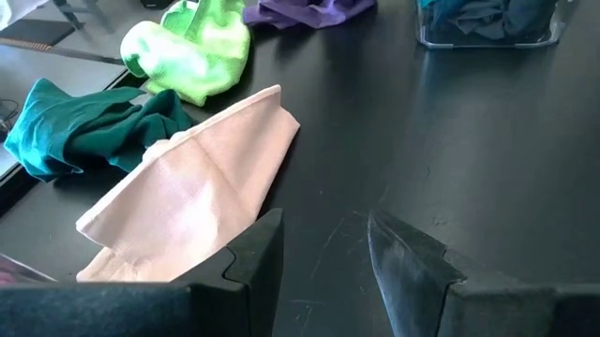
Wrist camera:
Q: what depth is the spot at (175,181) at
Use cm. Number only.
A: 25.2
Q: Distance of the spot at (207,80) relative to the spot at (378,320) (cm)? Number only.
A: 34.4
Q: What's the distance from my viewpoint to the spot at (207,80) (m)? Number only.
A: 0.400
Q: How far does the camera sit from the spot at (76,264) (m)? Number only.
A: 0.294
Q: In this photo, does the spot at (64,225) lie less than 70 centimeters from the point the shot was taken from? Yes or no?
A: yes
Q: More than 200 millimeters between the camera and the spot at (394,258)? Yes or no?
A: no
